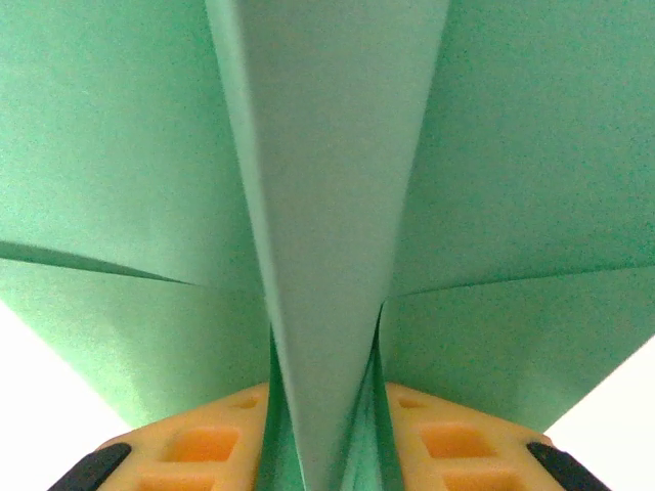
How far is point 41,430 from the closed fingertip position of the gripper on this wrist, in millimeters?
73

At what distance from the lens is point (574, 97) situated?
6.1cm

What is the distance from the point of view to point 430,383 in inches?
3.37

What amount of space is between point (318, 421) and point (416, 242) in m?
0.04

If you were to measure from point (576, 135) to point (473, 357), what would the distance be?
4.6cm

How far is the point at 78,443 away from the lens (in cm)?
10.0

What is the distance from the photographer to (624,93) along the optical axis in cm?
6.0

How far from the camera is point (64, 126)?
0.06m

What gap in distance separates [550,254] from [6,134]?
9.5cm

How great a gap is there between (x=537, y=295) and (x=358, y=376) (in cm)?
3.8

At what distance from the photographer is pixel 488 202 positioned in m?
0.07

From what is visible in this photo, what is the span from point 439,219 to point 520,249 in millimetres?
17

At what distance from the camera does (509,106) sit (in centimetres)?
6.2

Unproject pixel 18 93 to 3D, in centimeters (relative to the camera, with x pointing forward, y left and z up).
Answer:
(6.0, 4.7, 2.4)

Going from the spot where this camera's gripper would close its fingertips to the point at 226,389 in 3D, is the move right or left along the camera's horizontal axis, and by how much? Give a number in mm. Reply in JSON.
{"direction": "left", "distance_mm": 23}

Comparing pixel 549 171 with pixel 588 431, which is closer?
pixel 549 171

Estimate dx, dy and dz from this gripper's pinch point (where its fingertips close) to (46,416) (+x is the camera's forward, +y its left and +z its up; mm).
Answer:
(4, 70, -6)

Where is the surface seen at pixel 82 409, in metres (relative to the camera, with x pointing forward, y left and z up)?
(0.096, 0.059, -0.039)

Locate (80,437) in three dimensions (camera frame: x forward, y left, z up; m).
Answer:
(0.099, 0.062, -0.047)

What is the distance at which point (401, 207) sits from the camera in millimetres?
69

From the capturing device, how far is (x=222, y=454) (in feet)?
0.23

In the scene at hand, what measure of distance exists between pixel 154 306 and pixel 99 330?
1.3 centimetres

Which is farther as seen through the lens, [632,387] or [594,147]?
[632,387]

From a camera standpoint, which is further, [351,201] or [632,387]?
[632,387]
